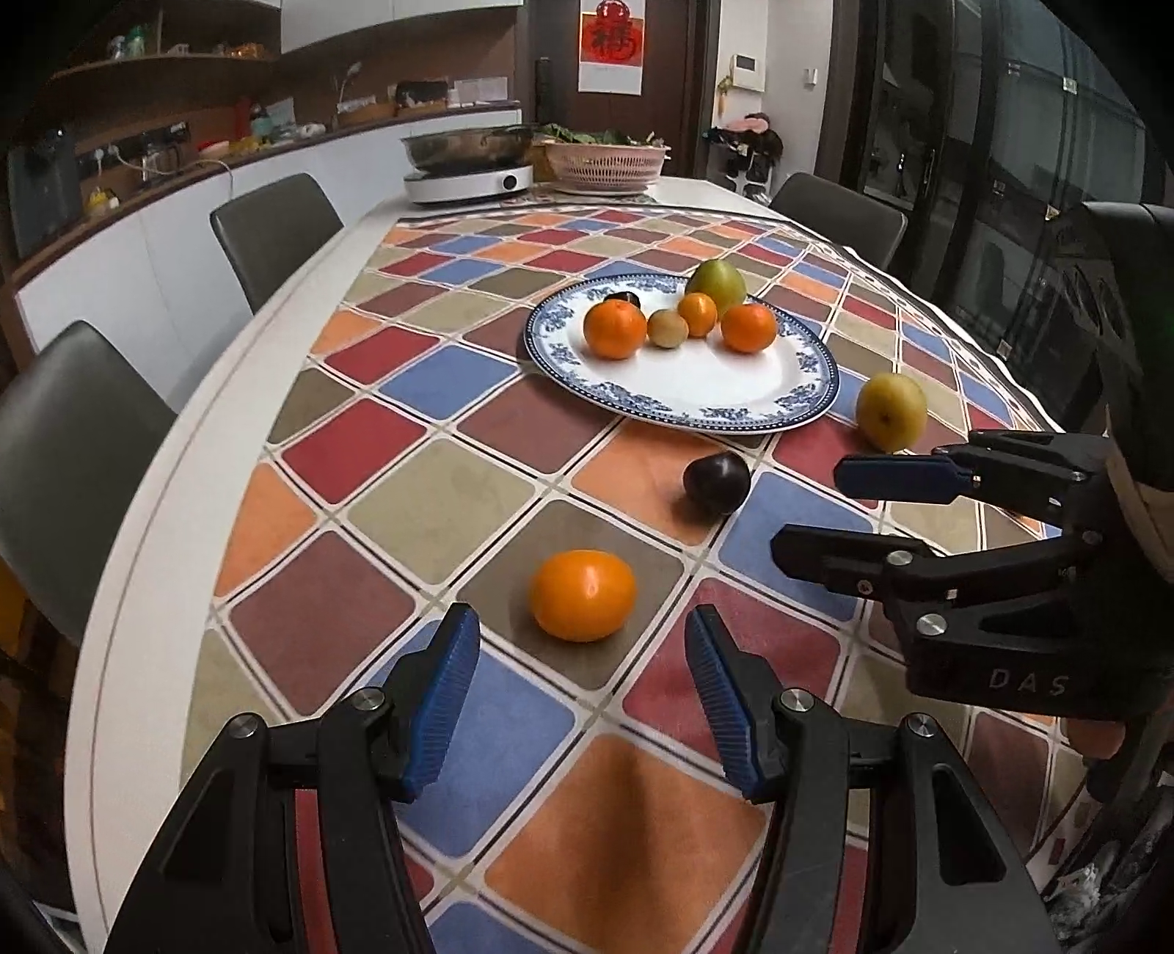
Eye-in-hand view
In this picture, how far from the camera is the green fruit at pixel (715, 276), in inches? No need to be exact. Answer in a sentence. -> In camera coordinates, the green fruit at pixel (715, 276) has a depth of 12 inches.
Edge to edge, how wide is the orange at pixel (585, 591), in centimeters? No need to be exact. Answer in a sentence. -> The width of the orange at pixel (585, 591) is 4 centimeters.
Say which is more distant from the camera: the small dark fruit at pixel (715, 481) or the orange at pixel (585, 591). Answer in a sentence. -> Of the small dark fruit at pixel (715, 481) and the orange at pixel (585, 591), the one farther from the camera is the small dark fruit.
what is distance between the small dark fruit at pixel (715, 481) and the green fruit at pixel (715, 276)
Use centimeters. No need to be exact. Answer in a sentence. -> The vector from the small dark fruit at pixel (715, 481) to the green fruit at pixel (715, 276) has a length of 20 centimeters.
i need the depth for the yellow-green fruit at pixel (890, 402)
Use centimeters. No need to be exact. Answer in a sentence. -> The yellow-green fruit at pixel (890, 402) appears at a camera distance of 21 centimeters.
